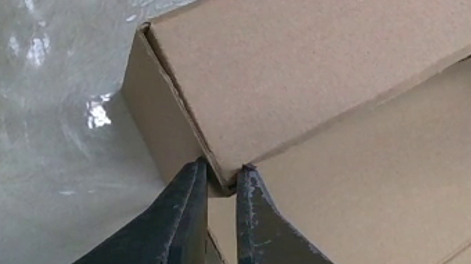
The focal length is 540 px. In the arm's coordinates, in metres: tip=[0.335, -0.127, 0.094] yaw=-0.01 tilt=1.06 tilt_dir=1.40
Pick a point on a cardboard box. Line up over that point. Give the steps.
Cardboard box: at (410, 159)
Going straight down, the gripper lands at: (175, 181)
Offset right in the picture ≈ 0.113 m
Offset up in the picture ≈ 0.010 m
Picture right, in the arm's axes = (cos(yaw), sin(yaw)) = (cos(-0.01), sin(-0.01)) = (1.000, -0.010)
Picture up, in the arm's axes = (-sin(yaw), cos(yaw)) = (0.010, 1.000)
Move = offset right × picture right + offset up × picture up = 0.113 × (1.000, -0.010) + 0.010 × (0.010, 1.000) = (0.113, 0.009) m
Goal = tip + move = (0.335, -0.127) + (0.113, 0.009) = (0.448, -0.118) m
Distance to move = √(0.113² + 0.009²) = 0.113 m
Lined up already (within 0.02 m)? 0.113 ≥ 0.02, so no
